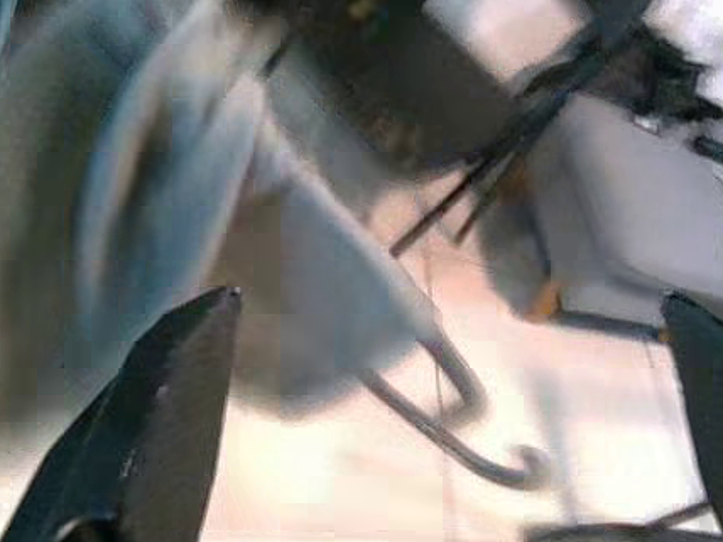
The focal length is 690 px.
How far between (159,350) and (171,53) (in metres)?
0.073

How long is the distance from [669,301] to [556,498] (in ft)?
3.257

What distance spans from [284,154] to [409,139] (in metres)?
0.701

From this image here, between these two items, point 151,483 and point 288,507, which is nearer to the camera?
point 151,483

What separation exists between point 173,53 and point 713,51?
1.210 metres

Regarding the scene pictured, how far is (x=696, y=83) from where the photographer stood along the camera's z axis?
111.5 centimetres

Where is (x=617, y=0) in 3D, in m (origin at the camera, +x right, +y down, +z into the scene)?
(0.329, -0.347, 0.840)

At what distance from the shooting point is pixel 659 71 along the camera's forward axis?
1.093 metres

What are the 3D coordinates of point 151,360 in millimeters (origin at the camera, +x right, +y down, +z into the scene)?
(-26, 11, 86)

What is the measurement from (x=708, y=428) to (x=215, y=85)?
0.348 ft

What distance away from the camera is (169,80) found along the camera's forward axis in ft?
0.442

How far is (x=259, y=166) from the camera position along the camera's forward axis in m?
0.148

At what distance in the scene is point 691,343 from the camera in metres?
0.104

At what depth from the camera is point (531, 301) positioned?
1.190 m

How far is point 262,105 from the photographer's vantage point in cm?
14.3

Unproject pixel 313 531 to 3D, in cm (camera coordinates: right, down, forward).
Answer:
(-5.8, 31.9, 86.9)

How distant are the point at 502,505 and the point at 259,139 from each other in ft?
3.071

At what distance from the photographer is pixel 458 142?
2.859 feet

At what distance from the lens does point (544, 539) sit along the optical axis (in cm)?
93.3

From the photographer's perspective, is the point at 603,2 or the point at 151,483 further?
the point at 603,2
